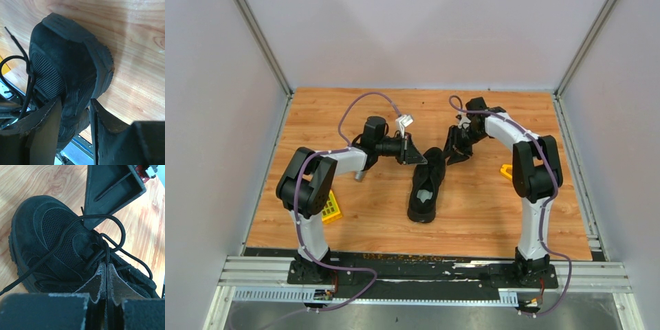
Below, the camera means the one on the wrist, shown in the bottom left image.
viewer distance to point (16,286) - 7.5 inches.
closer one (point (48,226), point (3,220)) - Point (48,226).
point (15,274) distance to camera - 7.6 inches.
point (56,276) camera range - 6.5 inches.
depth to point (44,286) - 6.9 inches.
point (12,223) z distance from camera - 6.8 inches.
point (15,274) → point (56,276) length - 2.3 inches.
